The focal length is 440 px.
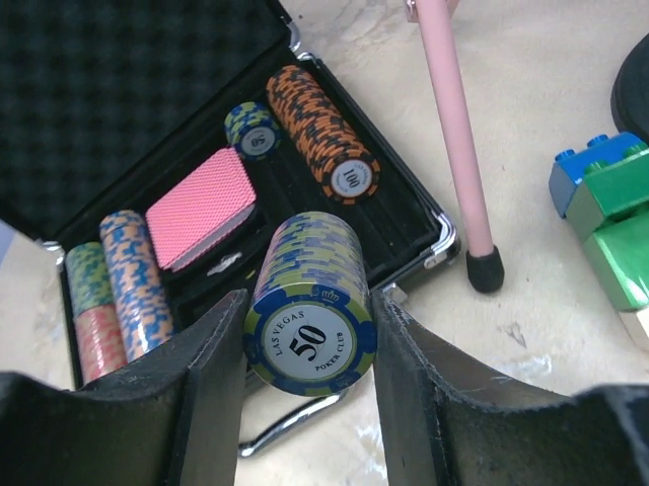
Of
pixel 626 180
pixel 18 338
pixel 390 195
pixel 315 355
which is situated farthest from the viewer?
pixel 18 338

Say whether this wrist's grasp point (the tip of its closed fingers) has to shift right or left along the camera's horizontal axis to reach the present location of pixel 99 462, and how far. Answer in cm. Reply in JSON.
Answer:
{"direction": "left", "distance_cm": 2.0}

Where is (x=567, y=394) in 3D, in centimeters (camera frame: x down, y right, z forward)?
(7.8, 12.5, 22.6)

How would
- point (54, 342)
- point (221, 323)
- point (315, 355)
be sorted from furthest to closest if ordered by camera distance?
point (54, 342) → point (315, 355) → point (221, 323)

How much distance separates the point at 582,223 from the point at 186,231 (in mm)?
273

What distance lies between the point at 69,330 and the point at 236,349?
0.309 meters

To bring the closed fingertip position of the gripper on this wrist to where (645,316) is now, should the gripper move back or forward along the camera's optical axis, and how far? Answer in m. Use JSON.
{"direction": "forward", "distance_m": 0.048}

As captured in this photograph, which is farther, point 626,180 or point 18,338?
point 18,338

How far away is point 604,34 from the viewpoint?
28.6cm

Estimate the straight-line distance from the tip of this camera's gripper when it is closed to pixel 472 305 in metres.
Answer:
0.148

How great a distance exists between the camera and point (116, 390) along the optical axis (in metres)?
0.066

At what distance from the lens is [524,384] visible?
0.249 ft

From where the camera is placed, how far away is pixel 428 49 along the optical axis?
0.641ft

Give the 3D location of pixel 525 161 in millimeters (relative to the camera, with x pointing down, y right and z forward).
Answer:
(-51, 126, 279)

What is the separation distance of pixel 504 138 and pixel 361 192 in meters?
0.100

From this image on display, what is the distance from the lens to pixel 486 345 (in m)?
0.251

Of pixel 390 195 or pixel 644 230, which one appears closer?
pixel 644 230

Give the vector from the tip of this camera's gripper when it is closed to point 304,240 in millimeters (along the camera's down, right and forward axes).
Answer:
(-29, -2, 9)

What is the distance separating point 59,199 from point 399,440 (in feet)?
1.294

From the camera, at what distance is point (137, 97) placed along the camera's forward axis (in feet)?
1.190

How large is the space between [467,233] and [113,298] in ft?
0.907

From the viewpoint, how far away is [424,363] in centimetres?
8.6

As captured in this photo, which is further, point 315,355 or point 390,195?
point 390,195

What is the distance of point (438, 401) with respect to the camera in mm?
70

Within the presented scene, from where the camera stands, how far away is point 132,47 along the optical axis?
0.341 metres

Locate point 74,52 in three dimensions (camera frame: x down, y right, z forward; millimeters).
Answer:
(-147, -192, 332)

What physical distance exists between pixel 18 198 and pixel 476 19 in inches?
16.02
